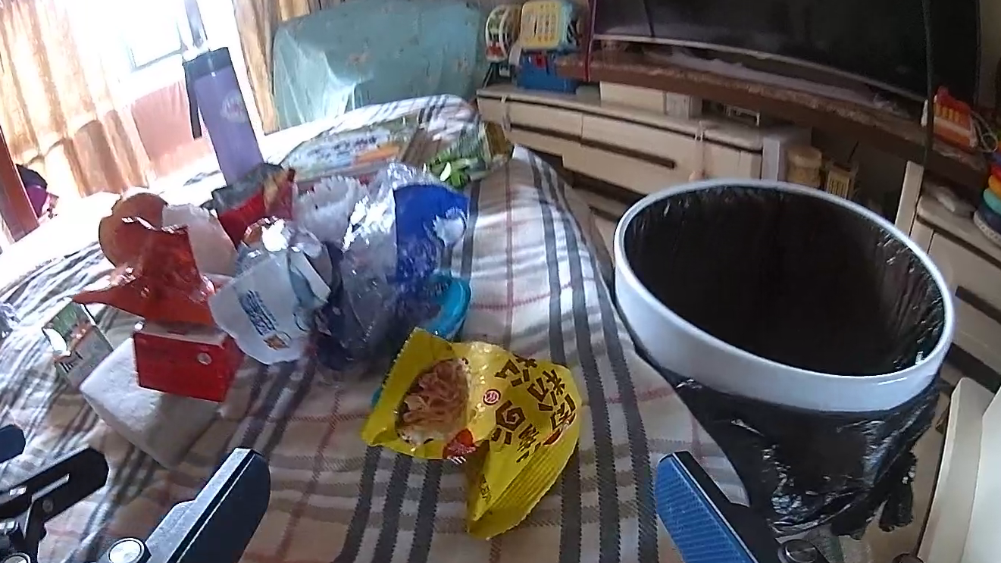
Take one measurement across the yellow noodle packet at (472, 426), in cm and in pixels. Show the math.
Physical size ≈ 7.0 cm
Opposite edges: (385, 379), (561, 474)
Apparent size = √((561 - 385)² + (474 - 379)²) = 200 px
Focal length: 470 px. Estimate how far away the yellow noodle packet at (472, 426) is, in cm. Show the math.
Depth = focal length × physical size / apparent size = 470 × 7.0 / 200 = 16.4 cm
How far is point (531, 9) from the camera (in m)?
1.41
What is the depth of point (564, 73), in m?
1.31
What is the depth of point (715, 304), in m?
0.30
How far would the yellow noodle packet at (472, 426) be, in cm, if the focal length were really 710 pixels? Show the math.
Depth = focal length × physical size / apparent size = 710 × 7.0 / 200 = 24.9 cm
